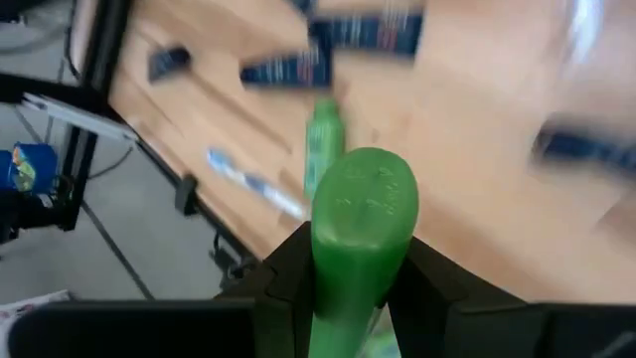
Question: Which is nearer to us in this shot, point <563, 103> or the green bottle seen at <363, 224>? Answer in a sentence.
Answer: In the comparison between point <563, 103> and the green bottle seen at <363, 224>, the closer to the camera is the green bottle seen at <363, 224>.

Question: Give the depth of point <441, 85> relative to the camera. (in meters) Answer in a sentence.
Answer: The estimated depth of point <441, 85> from the camera is 0.274 m.

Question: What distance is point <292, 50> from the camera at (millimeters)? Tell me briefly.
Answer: The depth of point <292, 50> is 350 mm.

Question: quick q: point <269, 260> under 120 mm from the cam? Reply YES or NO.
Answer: YES.

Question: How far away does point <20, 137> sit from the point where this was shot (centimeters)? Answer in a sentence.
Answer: In this image, the depth of point <20, 137> is roughly 278.2 cm.

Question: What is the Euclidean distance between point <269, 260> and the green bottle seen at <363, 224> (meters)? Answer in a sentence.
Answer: Taking depth into account, point <269, 260> and the green bottle seen at <363, 224> are 0.024 m apart.

